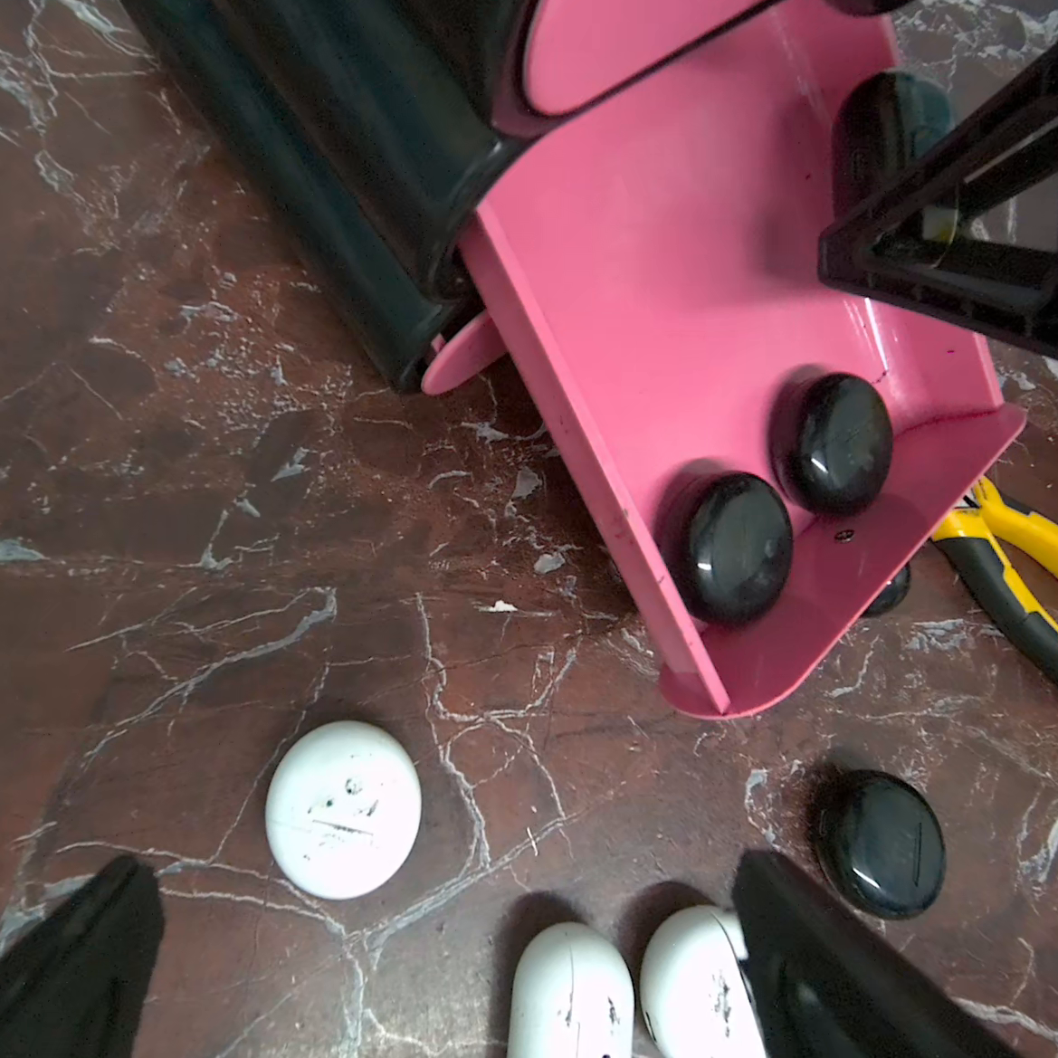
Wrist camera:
Horizontal direction for moving the single white case at (340, 810) to the pulled-out pink drawer at (662, 276)? (left/right) Right
Which way does the pulled-out pink drawer at (662, 276) have to go in the picture to reach the single white case at (340, 810)? Up or down? Down
Is the single white case at (340, 810) too wide for gripper fingers that max out at 6.1 centimeters? Write 1 for yes and 0 for no. 0
